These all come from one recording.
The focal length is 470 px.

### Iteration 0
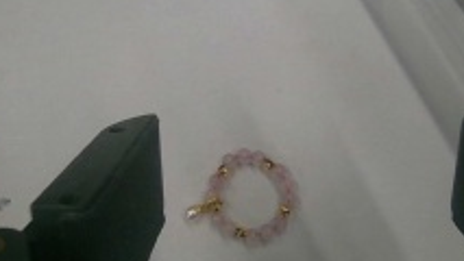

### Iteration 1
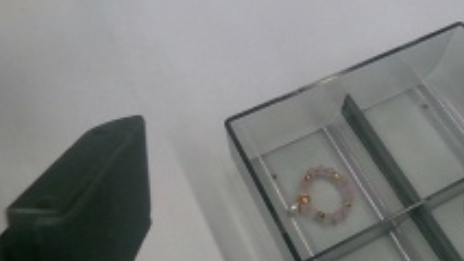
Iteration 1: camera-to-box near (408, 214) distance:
205 millimetres.
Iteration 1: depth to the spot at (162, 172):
235 millimetres.
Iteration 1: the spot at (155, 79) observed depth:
262 millimetres.
